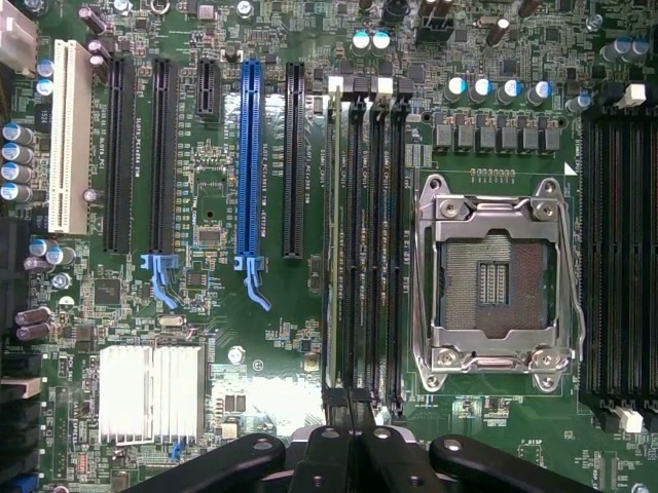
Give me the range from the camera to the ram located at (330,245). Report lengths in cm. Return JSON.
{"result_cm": 19.1}
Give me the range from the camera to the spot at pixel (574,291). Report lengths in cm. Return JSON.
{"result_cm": 19.0}
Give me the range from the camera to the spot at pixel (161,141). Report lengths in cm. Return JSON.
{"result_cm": 19.0}
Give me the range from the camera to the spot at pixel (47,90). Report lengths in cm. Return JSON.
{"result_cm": 18.3}
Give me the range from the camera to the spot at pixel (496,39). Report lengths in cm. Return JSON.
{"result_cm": 19.3}
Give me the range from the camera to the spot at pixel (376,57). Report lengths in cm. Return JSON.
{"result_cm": 19.5}
